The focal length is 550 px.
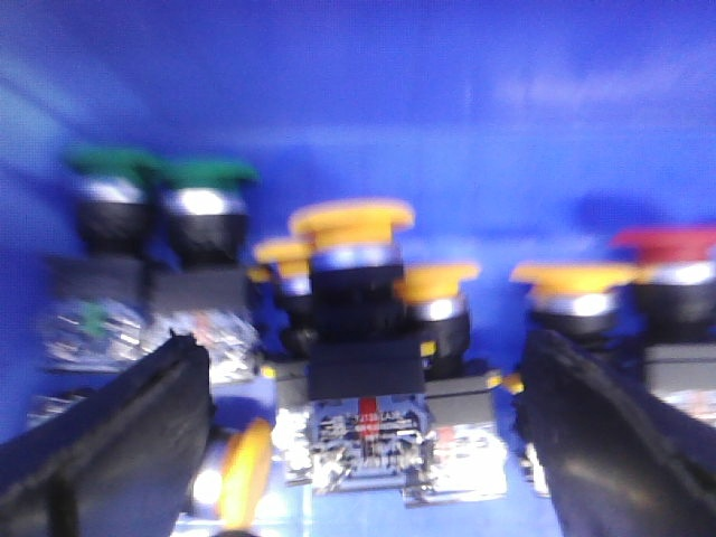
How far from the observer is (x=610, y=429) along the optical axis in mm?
80

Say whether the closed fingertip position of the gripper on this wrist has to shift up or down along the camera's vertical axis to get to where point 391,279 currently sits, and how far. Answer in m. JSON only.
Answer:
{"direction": "up", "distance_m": 0.024}

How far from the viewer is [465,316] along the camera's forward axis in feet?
0.583

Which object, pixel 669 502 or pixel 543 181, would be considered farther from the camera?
pixel 543 181

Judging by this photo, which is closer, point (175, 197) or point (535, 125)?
point (175, 197)

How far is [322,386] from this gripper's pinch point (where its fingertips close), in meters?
0.034

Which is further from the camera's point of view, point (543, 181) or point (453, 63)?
point (543, 181)

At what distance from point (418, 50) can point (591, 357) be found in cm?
9.3

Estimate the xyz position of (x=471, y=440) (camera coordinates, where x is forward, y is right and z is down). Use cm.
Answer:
(17.3, 3.5, 6.1)

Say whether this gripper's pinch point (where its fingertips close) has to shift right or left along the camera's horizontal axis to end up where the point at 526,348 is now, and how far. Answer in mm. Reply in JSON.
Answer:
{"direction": "right", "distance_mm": 34}

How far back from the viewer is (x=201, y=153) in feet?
0.681

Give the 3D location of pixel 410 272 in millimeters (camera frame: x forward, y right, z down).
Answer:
(176, 16, 9)

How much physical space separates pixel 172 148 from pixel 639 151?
0.172 metres

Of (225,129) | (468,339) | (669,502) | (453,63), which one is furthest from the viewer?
(225,129)

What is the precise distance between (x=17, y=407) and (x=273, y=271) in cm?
9.0

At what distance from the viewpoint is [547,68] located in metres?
0.162

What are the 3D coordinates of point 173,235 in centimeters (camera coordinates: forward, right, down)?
(18.2, -6.1, -0.3)

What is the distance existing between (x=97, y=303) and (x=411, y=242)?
10.9 centimetres

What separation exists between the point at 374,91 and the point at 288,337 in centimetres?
8.4

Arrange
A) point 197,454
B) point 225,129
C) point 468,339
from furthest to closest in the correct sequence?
point 225,129, point 468,339, point 197,454

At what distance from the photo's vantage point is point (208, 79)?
16.7cm

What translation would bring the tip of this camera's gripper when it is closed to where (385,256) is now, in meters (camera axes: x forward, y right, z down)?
(0.036, 0.008, -0.030)

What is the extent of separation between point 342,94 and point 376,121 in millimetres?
25

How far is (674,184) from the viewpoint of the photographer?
20.7cm

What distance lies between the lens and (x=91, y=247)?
182mm

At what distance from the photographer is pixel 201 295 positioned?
0.178 metres

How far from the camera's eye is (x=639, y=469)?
2.83 inches
